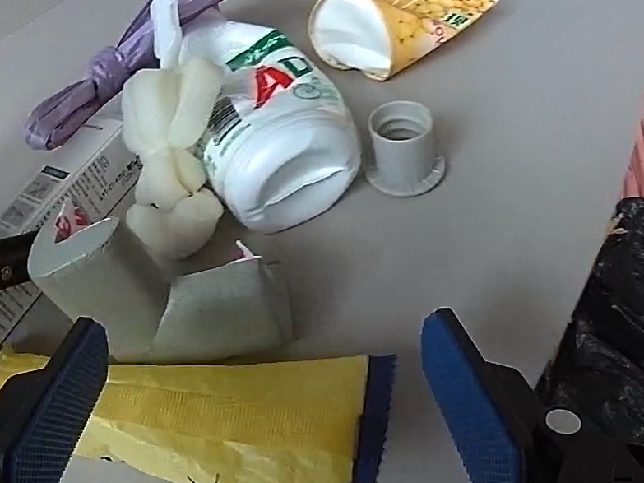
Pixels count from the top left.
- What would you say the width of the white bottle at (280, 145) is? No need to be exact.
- 54 mm.
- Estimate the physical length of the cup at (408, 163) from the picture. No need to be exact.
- 36 mm.
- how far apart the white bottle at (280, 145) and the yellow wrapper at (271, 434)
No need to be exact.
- 90 mm.
